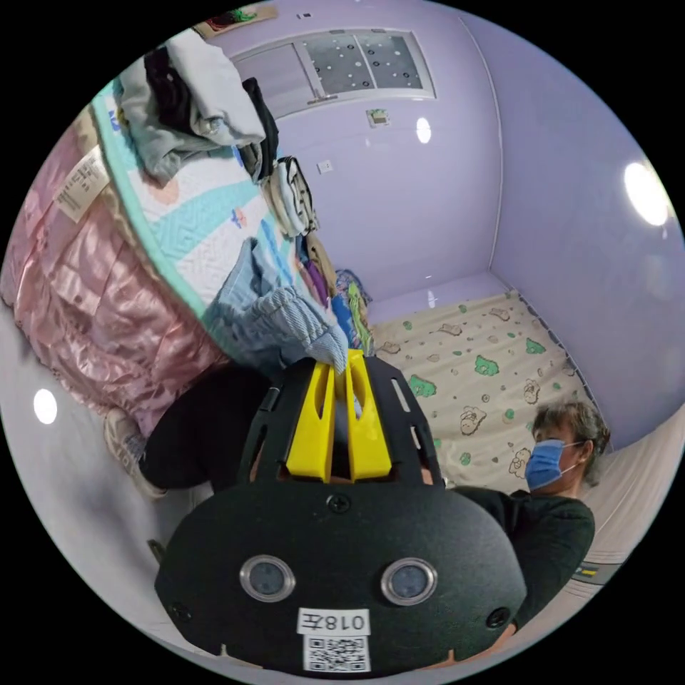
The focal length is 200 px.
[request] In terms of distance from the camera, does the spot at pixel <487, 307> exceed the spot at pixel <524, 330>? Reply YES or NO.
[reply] YES
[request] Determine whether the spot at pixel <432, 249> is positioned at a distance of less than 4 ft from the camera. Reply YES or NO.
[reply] NO
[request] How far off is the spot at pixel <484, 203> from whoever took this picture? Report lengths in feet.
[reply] Approximately 5.6 ft
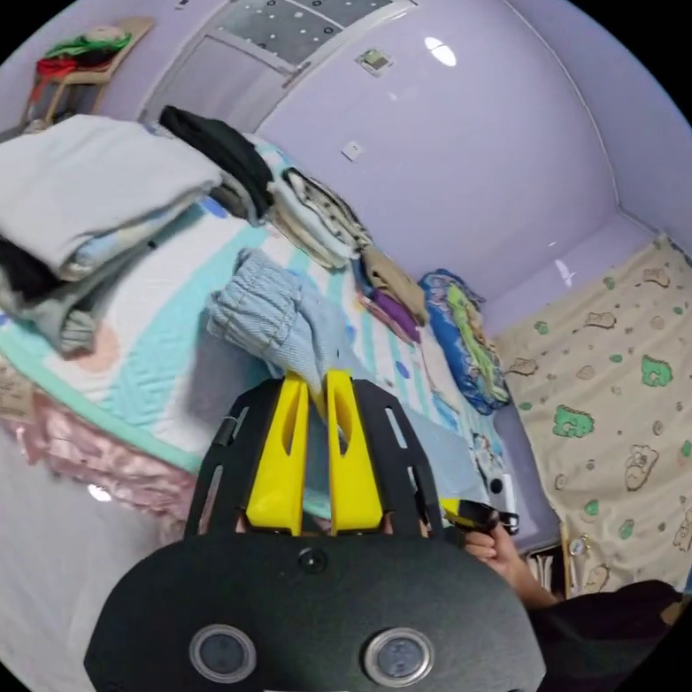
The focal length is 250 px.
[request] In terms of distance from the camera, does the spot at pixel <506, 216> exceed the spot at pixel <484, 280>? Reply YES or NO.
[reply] NO
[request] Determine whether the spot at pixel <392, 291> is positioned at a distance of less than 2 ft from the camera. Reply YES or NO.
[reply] NO
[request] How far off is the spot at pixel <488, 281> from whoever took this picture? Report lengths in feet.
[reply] Approximately 7.0 ft
